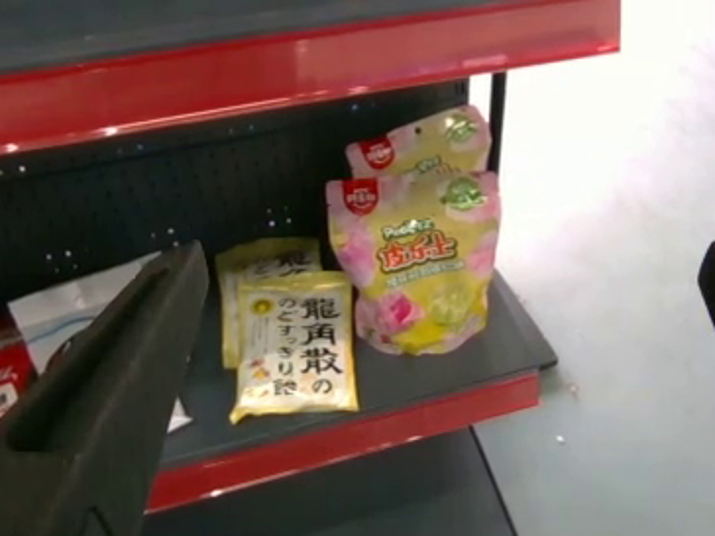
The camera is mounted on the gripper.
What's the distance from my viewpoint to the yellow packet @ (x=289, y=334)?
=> Somewhere near 73.7 centimeters.
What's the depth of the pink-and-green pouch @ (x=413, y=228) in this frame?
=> Close to 65.1 centimeters.
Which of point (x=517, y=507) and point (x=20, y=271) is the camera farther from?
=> Farther: point (x=517, y=507)
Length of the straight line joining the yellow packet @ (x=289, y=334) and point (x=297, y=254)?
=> Approximately 13.6 centimeters.
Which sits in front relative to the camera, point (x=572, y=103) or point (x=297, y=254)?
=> The nearer one is point (x=297, y=254).
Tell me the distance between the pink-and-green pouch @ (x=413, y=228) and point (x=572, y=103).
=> Roughly 173.8 centimeters.
